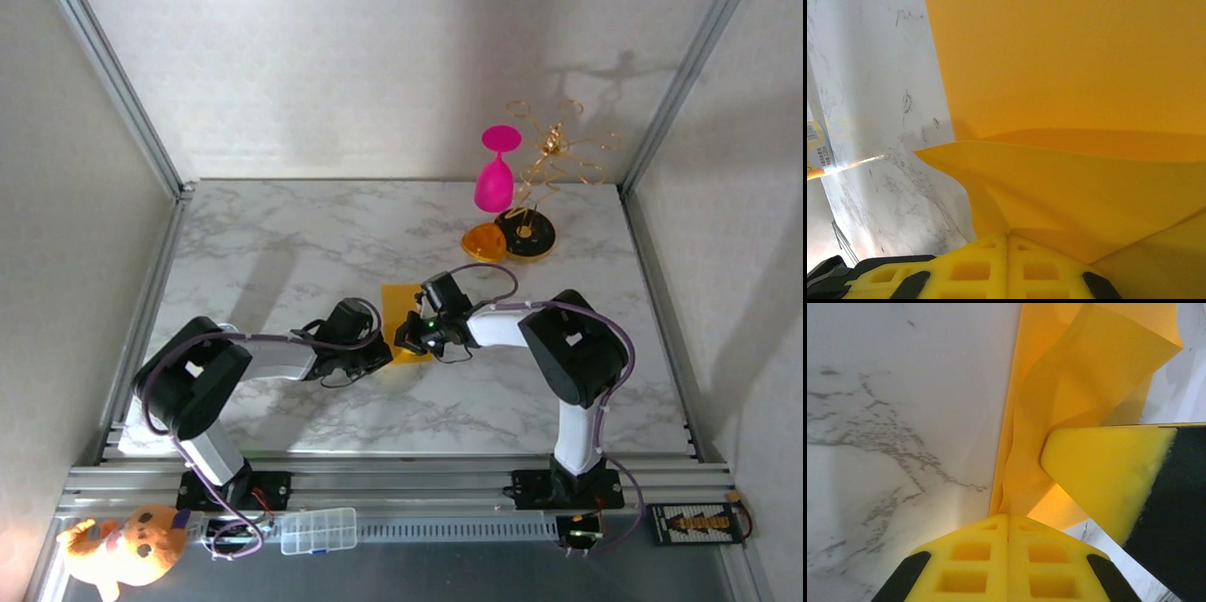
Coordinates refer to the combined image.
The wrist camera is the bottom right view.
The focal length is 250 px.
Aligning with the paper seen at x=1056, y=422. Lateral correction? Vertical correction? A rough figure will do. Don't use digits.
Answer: Two centimetres right / four centimetres up.
